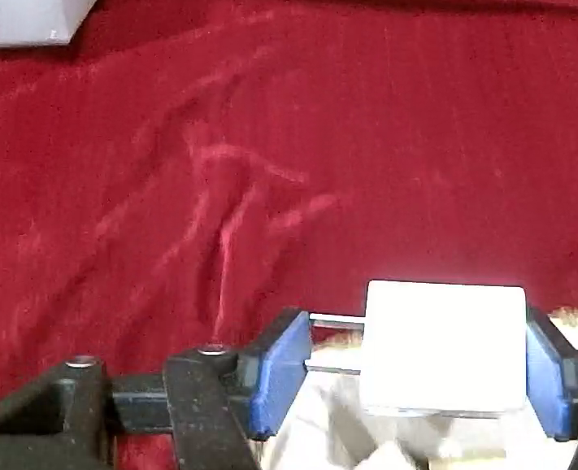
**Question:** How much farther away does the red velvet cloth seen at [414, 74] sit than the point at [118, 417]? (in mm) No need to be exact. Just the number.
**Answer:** 188

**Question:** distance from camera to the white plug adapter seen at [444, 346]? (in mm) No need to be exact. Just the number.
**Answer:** 132

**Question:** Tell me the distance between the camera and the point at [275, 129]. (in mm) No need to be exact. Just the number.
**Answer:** 272

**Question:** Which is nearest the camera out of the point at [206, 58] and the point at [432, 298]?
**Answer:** point at [432, 298]

